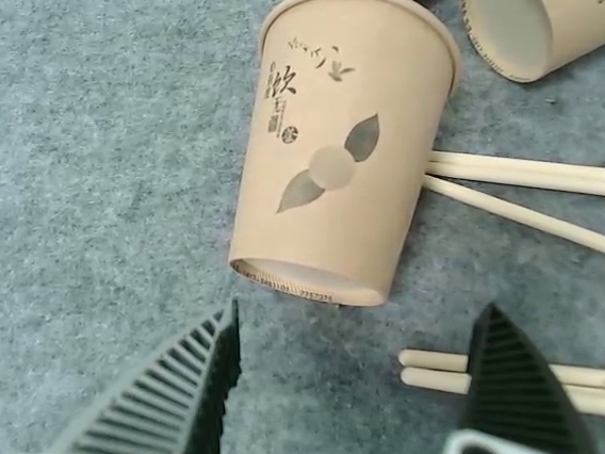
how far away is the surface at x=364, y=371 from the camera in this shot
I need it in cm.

15.3 cm

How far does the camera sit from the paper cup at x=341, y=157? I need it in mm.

130 mm

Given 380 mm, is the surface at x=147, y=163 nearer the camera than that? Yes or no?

yes

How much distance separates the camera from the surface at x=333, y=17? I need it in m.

0.136 m

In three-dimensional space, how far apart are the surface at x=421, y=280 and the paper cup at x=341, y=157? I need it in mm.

56 mm

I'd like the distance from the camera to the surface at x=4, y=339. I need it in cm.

16.4 cm

